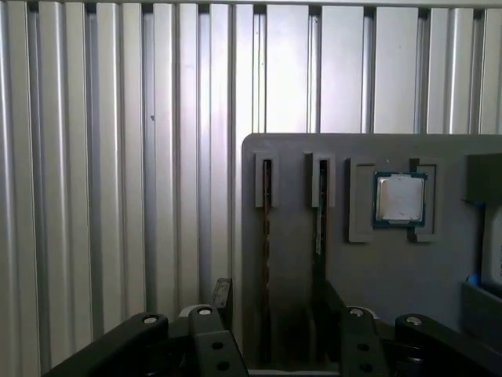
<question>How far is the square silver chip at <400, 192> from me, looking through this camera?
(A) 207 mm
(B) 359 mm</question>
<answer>A</answer>
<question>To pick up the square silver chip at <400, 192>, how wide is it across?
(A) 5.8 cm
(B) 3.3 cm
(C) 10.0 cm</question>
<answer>B</answer>
